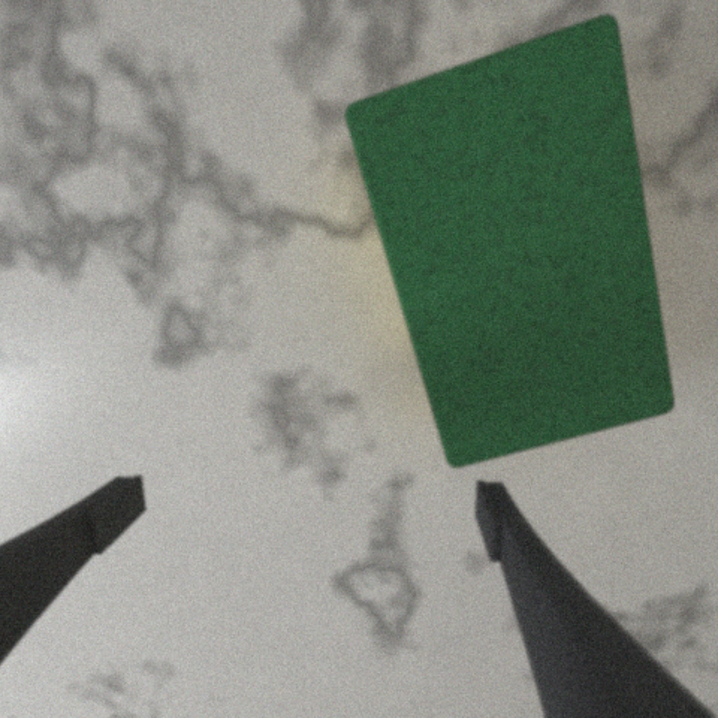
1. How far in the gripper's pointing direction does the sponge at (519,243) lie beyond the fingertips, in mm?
That'd be 6 mm.
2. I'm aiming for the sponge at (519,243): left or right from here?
I'd say right.
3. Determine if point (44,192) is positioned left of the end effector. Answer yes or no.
Yes
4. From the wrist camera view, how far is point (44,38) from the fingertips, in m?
Close to 0.143 m.
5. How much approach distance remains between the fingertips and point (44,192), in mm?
About 38 mm along the axis.
